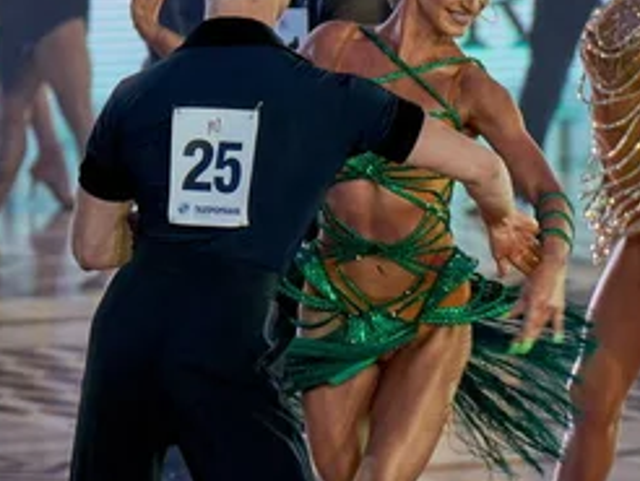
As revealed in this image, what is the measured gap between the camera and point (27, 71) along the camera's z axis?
1540 cm

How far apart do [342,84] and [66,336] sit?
6939 millimetres

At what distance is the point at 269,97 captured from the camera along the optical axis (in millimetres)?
6026

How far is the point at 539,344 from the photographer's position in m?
7.14

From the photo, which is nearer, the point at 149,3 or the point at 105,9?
the point at 149,3

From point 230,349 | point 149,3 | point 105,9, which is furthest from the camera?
point 105,9

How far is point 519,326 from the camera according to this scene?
23.0 ft

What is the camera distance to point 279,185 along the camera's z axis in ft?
19.8

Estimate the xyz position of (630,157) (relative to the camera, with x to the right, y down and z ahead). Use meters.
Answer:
(0.71, -0.19, 8.01)

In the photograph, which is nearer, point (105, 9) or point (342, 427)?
point (342, 427)

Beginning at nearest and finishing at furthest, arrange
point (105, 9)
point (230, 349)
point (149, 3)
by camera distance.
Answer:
point (230, 349) < point (149, 3) < point (105, 9)

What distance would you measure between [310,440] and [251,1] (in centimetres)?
123

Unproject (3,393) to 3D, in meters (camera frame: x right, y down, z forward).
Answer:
(-1.04, 0.51, 11.68)

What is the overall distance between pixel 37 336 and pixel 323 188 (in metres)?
6.95

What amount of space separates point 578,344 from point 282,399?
4.17ft

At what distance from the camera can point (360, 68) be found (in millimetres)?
7031

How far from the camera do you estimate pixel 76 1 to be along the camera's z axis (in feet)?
51.4

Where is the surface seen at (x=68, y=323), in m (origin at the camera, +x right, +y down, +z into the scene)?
(-0.94, 0.31, 13.24)

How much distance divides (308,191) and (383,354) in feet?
3.22

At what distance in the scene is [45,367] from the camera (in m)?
12.2

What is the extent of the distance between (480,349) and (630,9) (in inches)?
43.1

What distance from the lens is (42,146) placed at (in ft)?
54.0

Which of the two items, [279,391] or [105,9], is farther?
[105,9]
